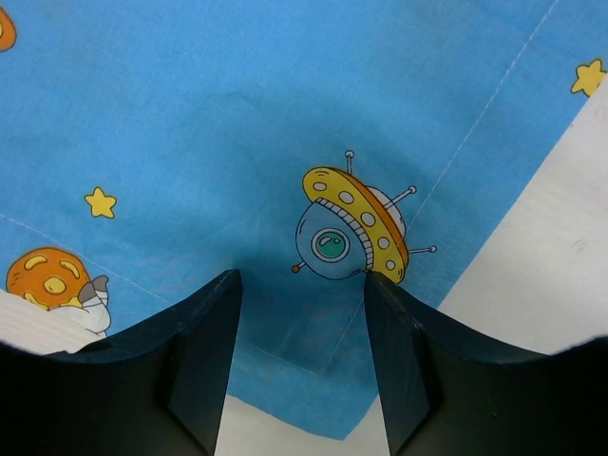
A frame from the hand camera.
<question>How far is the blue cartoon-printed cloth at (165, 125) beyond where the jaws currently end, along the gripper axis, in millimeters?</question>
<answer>32</answer>
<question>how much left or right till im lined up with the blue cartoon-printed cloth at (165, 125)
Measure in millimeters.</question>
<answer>left by 49</answer>
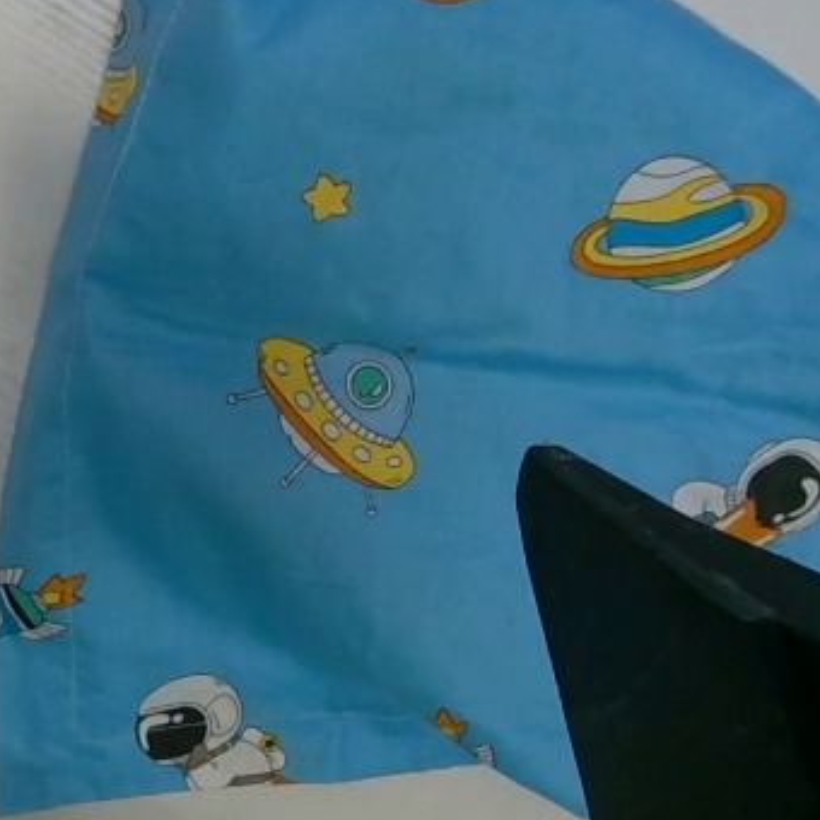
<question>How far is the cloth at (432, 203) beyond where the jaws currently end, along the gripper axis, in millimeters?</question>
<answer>116</answer>
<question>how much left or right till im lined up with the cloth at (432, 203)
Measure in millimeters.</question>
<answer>right by 48</answer>
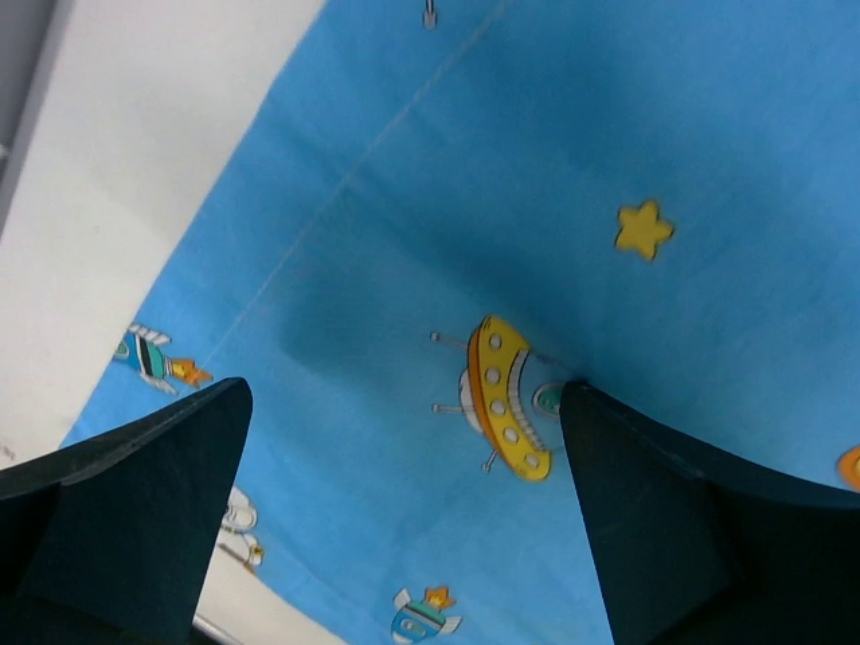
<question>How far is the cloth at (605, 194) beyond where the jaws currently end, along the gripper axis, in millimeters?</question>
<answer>17</answer>
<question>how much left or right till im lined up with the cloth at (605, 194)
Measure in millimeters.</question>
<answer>right by 46</answer>
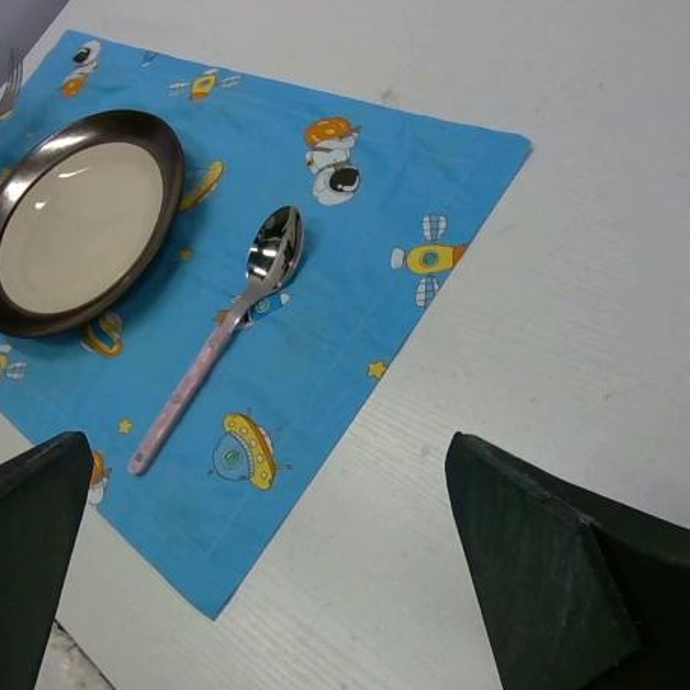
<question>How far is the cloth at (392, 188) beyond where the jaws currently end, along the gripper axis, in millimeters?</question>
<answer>277</answer>
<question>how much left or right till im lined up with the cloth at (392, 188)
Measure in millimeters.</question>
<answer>right by 86</answer>
